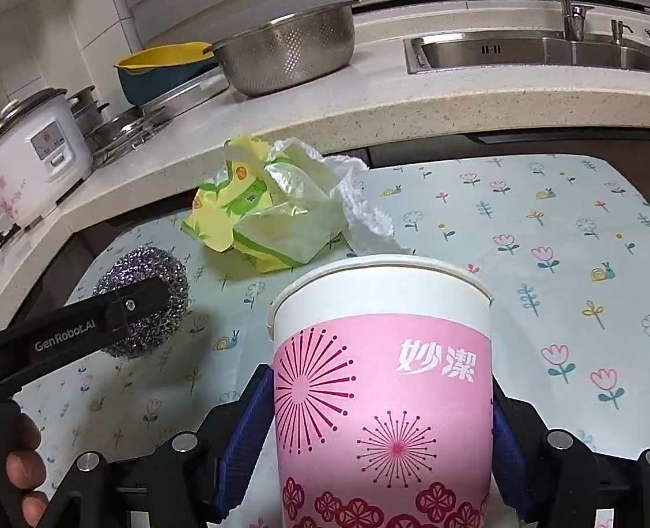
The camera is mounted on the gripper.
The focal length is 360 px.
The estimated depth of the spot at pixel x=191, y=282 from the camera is 31 cm.
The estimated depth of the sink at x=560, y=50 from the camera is 56 cm.
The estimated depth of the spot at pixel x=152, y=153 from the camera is 50 cm.
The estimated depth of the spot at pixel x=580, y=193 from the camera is 24 cm.
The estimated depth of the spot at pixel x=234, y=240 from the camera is 25 cm.
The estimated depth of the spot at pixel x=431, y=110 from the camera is 31 cm.
